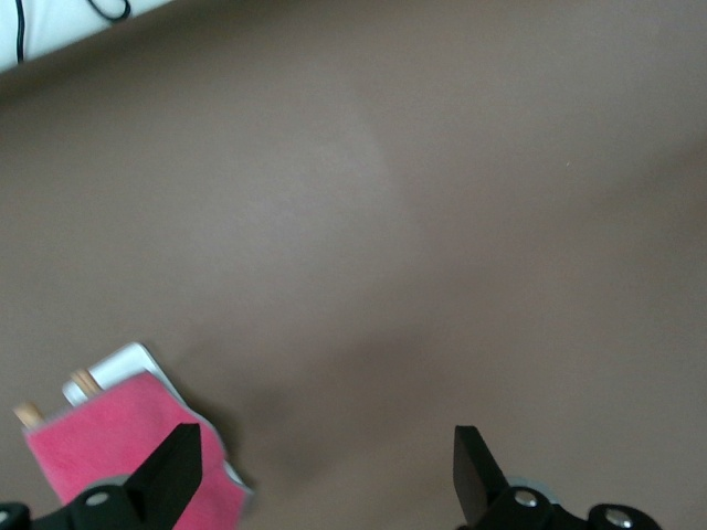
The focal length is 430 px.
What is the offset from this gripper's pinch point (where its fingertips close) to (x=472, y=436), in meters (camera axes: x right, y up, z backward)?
(0.047, 0.010, 0.030)

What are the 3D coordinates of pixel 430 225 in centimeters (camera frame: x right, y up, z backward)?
(9.6, 5.8, -56.3)

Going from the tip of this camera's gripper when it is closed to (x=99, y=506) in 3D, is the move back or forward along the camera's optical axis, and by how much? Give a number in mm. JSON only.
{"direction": "back", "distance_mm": 65}

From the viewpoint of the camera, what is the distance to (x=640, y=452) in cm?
60.9

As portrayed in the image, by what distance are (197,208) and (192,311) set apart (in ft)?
0.422

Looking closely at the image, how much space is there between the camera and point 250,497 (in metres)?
0.545

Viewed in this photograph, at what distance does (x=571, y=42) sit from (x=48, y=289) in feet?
2.448

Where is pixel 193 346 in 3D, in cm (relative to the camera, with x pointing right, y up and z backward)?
(-20.3, -9.5, -53.1)

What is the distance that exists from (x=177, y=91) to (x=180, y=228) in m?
0.167

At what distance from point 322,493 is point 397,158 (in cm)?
44.7

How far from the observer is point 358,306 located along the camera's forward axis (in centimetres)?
55.5

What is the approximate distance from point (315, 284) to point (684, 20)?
0.629m

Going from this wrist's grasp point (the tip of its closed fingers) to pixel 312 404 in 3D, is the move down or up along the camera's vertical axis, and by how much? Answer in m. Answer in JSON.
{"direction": "down", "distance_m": 0.112}

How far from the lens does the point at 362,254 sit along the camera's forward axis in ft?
1.816

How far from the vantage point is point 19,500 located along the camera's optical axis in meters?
0.512

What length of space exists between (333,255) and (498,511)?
46.1 centimetres

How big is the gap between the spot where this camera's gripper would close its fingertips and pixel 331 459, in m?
0.434

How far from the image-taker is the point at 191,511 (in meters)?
0.449

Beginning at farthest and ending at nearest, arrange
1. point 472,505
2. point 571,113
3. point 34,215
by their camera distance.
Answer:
point 571,113 → point 34,215 → point 472,505

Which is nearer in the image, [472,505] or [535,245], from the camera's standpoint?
[472,505]

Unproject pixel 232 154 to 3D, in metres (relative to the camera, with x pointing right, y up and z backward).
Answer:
(-0.154, 0.144, -0.530)

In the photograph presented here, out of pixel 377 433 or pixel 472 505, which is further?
pixel 377 433

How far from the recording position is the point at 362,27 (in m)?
0.544

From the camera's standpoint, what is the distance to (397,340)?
56.2cm

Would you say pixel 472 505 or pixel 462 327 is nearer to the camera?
pixel 472 505

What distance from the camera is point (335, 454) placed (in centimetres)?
55.7

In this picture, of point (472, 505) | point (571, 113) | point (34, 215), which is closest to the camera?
point (472, 505)
